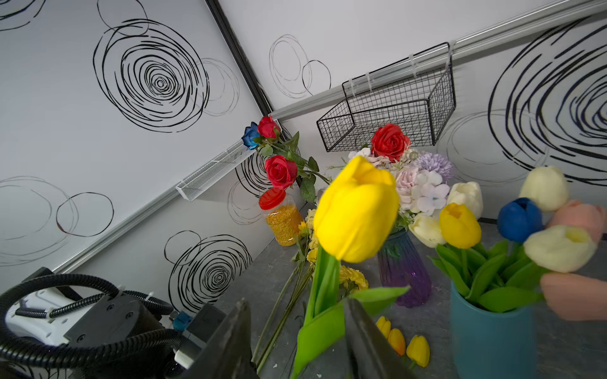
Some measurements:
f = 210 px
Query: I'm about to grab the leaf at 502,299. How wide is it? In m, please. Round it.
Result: roughly 0.02 metres
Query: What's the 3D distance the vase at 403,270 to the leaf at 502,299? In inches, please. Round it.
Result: approx 9 inches
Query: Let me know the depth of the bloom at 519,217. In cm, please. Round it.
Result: Depth: 21 centimetres.
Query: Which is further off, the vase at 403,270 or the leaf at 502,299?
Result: My answer is the vase.
